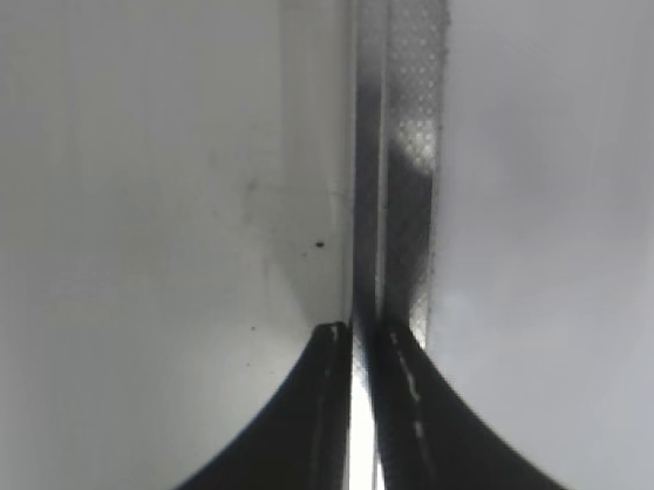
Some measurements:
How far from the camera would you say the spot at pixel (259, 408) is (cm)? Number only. 12.9
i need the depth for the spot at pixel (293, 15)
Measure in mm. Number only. 99
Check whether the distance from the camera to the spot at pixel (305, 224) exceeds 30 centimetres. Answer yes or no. no
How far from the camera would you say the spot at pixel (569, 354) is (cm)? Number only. 12.5
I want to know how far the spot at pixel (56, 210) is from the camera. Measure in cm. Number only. 11.0
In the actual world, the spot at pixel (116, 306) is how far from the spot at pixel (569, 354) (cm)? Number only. 9.5
